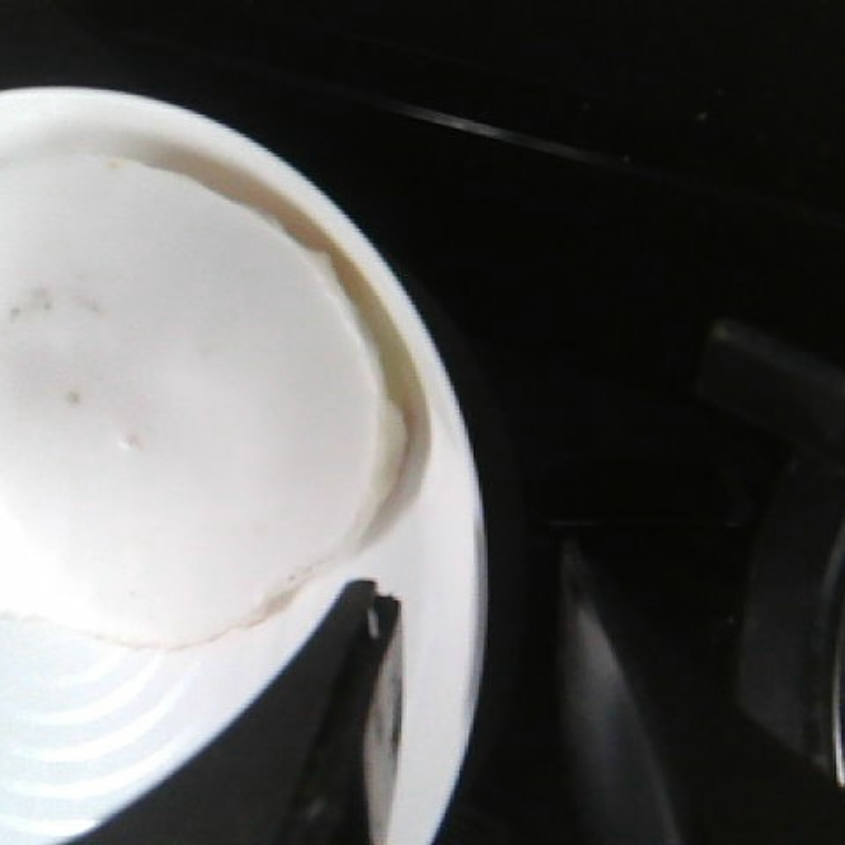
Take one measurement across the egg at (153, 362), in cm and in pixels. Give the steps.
True size ≈ 8.9 cm
Edge pixels: (153, 168), (153, 645)
Apparent size = 645 - 168 = 477 px
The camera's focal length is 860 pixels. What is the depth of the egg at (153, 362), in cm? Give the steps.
Distance from the camera = focal length * true size / apparent size = 860 * 8.9 / 477 = 16.0 cm
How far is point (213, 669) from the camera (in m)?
0.167
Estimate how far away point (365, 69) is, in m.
0.180
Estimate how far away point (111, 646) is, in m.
0.174
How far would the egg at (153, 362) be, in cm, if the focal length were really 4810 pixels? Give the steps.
Distance from the camera = focal length * true size / apparent size = 4810 * 8.9 / 477 = 89.7 cm
